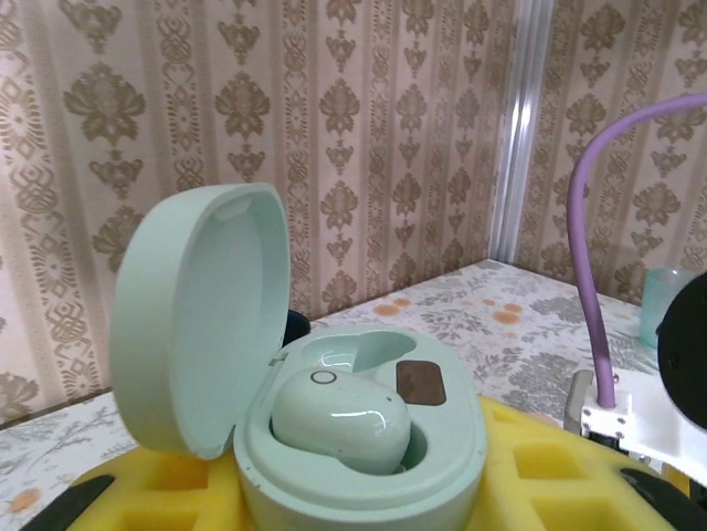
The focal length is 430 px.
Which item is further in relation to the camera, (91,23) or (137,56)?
(137,56)

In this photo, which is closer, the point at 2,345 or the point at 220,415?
the point at 220,415

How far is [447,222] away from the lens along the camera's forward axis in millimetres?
808

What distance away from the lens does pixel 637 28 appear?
67.2cm

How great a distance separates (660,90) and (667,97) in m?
0.017

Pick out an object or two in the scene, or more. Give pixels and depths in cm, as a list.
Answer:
- mint-green charging case (331, 491): 5.2 cm

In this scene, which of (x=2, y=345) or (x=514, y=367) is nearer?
(x=2, y=345)

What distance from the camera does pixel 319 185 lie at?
593 mm

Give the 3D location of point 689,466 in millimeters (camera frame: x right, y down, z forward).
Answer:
(159, 96, 204)

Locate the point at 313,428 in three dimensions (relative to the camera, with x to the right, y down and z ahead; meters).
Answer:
(-0.006, 0.023, 0.060)

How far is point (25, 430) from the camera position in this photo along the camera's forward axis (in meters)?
0.408

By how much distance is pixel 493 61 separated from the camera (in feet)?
2.501

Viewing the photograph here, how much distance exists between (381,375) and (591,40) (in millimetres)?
857

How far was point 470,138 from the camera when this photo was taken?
0.781 metres

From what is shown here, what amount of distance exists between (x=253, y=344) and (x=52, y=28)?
0.428 m

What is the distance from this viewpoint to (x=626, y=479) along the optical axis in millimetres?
59

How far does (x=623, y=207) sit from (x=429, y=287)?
1.194 feet

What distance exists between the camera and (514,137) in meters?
0.841
